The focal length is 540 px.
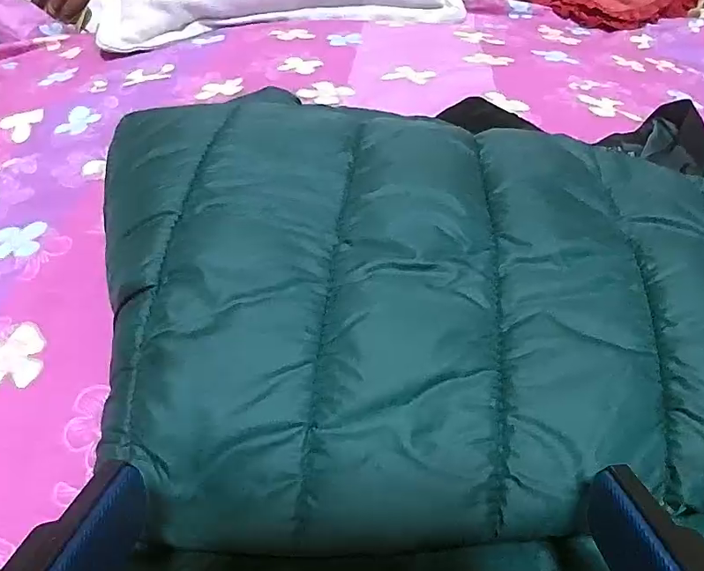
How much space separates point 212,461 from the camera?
12.4 cm

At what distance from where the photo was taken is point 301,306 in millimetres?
145

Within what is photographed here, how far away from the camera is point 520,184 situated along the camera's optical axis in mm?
179

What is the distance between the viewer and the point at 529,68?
438 mm

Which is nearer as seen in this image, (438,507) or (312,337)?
(438,507)

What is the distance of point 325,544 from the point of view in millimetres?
115

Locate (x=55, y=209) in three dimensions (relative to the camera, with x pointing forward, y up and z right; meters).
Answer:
(0.281, 0.047, -0.172)

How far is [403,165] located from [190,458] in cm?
11.7

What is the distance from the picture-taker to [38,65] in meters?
0.493

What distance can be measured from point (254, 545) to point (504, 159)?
0.151 m

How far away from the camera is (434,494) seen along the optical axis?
0.117 metres

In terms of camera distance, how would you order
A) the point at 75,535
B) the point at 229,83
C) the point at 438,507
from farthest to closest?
the point at 229,83, the point at 438,507, the point at 75,535

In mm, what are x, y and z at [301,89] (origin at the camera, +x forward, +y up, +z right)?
(389, 147, -38)

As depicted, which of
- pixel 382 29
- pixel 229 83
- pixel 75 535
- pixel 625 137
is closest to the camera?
pixel 75 535

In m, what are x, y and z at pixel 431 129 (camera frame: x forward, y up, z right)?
(0.202, 0.060, 0.030)

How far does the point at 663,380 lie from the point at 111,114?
0.393 metres

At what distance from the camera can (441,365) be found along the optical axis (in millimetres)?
134

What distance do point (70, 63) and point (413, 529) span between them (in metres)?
0.567

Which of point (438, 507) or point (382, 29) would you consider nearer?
point (438, 507)

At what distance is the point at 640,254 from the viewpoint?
0.527ft

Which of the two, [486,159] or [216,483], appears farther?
[486,159]

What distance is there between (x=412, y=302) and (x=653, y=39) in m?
0.751

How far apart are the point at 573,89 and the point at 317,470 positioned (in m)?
0.405
